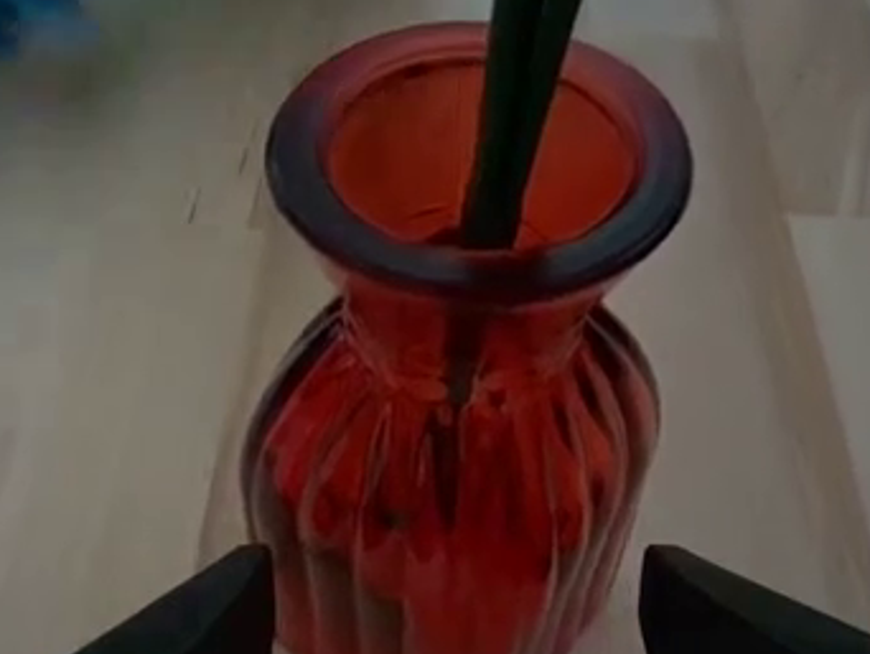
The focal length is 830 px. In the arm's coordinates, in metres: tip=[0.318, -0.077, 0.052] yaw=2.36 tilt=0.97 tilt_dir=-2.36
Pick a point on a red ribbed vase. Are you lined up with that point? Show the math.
Red ribbed vase: at (456, 512)
Spot straight below the gripper: (465, 587)
Error right in the image: about -0.003 m
Error up in the image: about 0.003 m
Image right, in the arm's axes = (cos(yaw), sin(yaw)) = (cos(2.36), sin(2.36)) = (-0.710, 0.704)
Image up, in the arm's axes = (-sin(yaw), cos(yaw)) = (-0.704, -0.710)
Move = error right * image right + error up * image up = -0.003 * (-0.710, 0.704) + 0.003 * (-0.704, -0.710) = (0.000, -0.004) m
New position = tip + move = (0.318, -0.077) + (0.000, -0.004) = (0.318, -0.081) m
Distance to move = sqrt(0.000^2 + (-0.004)^2) = 0.004 m
Lined up (within 0.02 m)? 0.004 < 0.02, so yes
